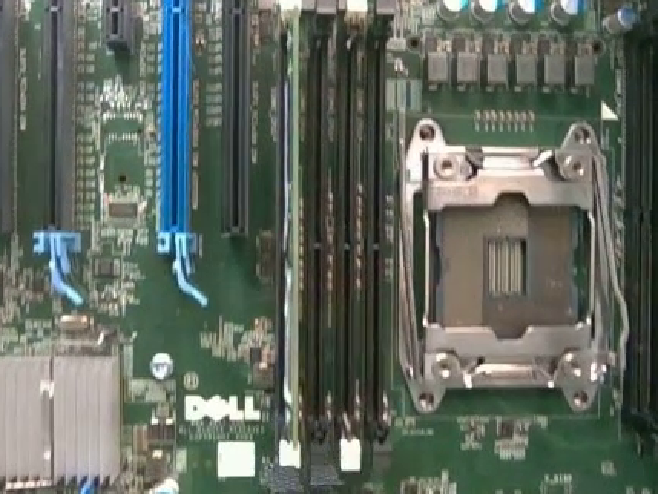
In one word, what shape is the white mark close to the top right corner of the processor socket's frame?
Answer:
Triangle
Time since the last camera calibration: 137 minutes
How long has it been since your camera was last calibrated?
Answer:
It has been 137 minutes since my camera was last calibrated.
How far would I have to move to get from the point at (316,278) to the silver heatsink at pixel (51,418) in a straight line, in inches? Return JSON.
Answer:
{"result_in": 4.0}
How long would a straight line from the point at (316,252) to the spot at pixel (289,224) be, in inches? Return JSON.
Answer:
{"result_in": 0.7}
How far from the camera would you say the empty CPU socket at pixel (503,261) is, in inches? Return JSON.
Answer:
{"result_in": 8.7}
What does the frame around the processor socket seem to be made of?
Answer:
It seems to be made of metal.
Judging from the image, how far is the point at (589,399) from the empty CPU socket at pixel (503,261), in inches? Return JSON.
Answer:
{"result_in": 2.3}
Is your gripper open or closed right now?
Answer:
Can't tell, gripper not visible
